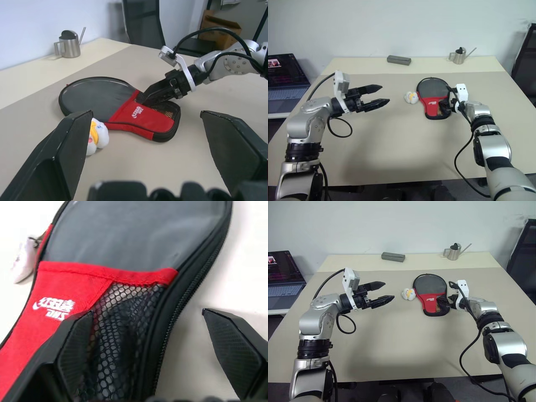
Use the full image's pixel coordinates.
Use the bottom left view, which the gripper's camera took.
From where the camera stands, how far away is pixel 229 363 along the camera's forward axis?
7.5cm

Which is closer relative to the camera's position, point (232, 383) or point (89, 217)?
point (232, 383)

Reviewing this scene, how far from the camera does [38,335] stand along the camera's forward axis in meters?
0.112

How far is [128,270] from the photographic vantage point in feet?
0.392

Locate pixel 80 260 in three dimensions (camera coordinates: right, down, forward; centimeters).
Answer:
(-4.4, -3.6, 14.1)

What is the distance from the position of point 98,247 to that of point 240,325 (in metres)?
0.118

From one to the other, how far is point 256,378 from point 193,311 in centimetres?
5.2

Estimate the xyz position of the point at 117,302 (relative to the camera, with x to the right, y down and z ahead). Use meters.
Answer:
(-0.009, 0.000, 0.106)

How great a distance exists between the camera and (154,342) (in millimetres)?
84

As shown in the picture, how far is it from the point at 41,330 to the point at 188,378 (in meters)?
0.100

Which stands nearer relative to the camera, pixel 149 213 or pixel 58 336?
pixel 58 336

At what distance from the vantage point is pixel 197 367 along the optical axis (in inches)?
3.74

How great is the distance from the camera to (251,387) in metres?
0.063

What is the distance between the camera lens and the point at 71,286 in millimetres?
126

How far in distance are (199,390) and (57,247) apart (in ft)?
0.545

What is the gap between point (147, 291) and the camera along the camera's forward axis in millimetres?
98

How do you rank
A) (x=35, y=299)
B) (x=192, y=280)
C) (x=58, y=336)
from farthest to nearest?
(x=35, y=299) > (x=192, y=280) > (x=58, y=336)

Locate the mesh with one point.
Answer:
(125, 326)
